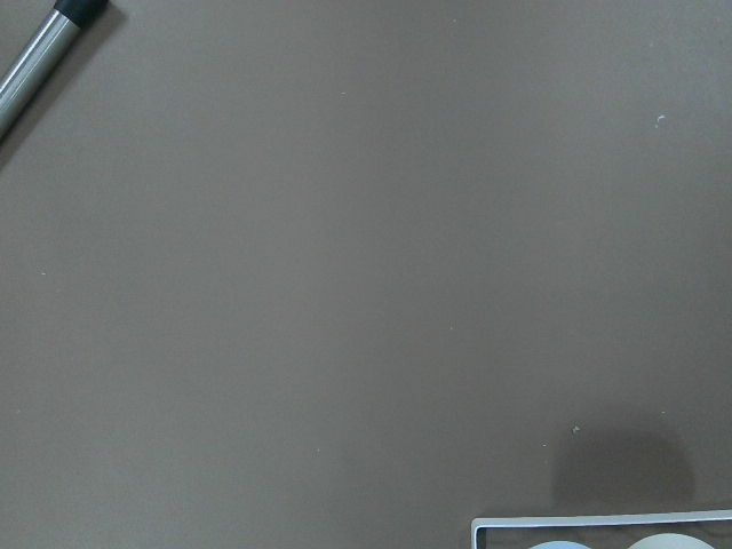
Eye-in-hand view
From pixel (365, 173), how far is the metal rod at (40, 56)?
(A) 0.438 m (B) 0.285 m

B

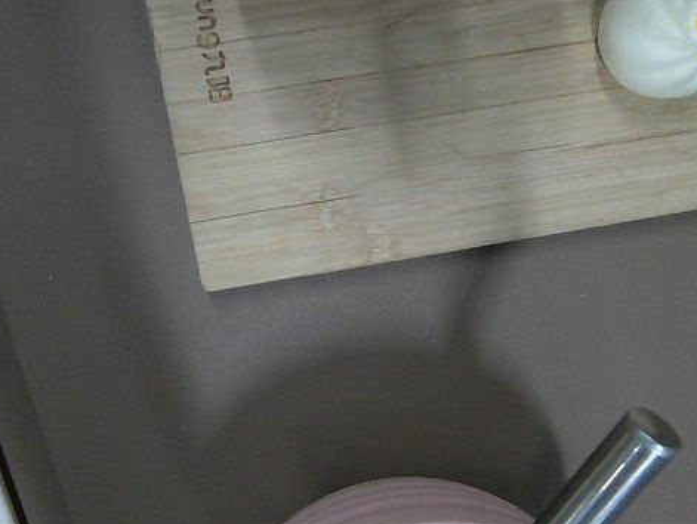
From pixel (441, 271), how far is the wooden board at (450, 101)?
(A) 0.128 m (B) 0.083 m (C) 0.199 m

B

